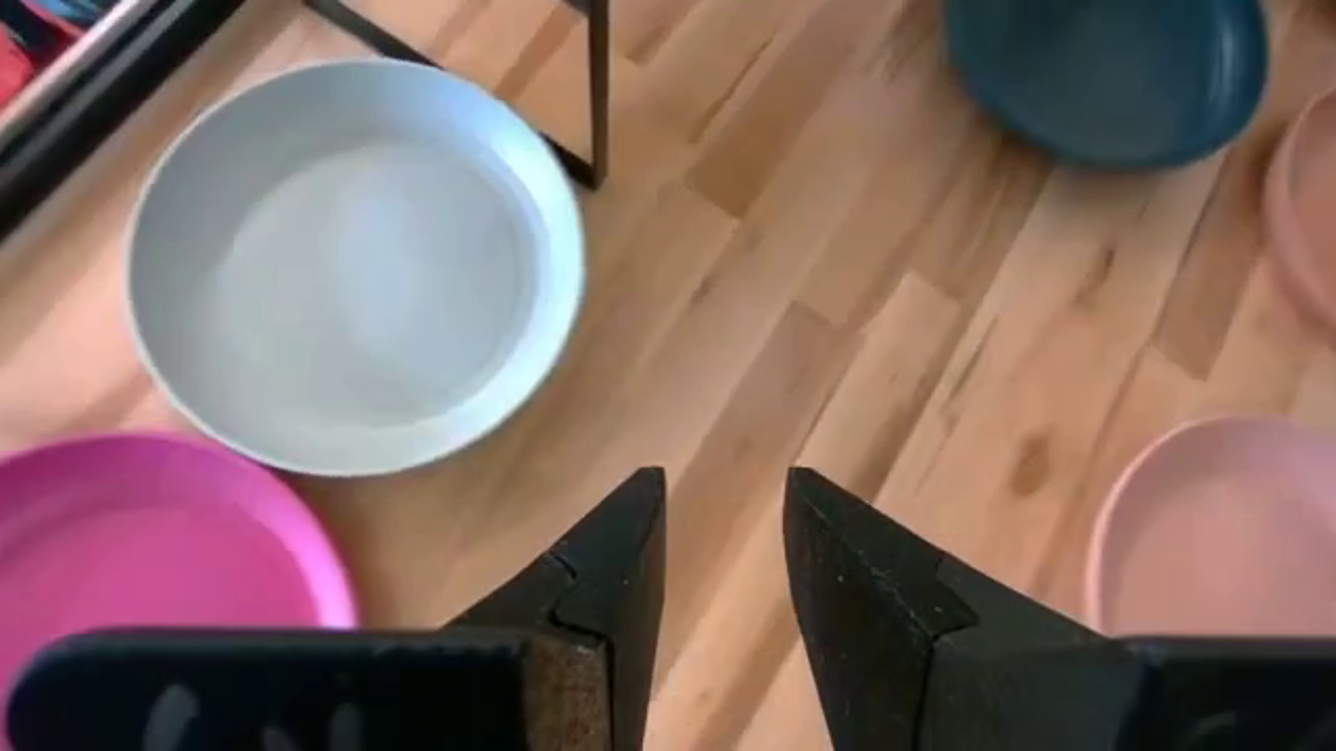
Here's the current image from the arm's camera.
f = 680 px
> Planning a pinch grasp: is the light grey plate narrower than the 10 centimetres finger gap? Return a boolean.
False
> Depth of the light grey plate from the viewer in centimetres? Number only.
32.3
